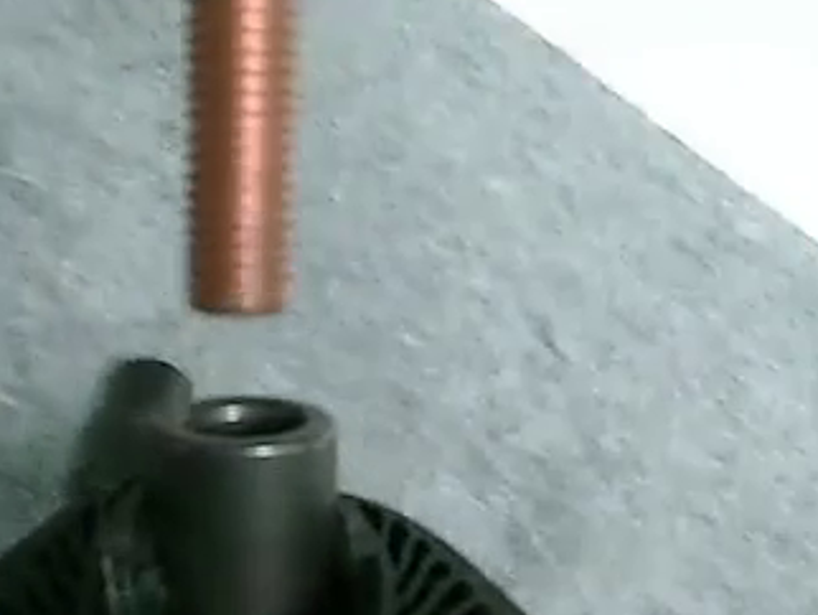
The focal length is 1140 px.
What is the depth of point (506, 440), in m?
0.285
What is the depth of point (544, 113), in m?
0.416
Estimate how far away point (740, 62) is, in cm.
42.3
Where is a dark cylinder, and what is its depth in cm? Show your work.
Location: (245, 481)
Endpoints: (166, 593), (326, 593)
Size in pixels = 326 - 166 = 160 px
True size: about 1.5 cm
Distance = focal length * true size / size in pixels = 1140 * 1.5 / 160 = 10.7 cm
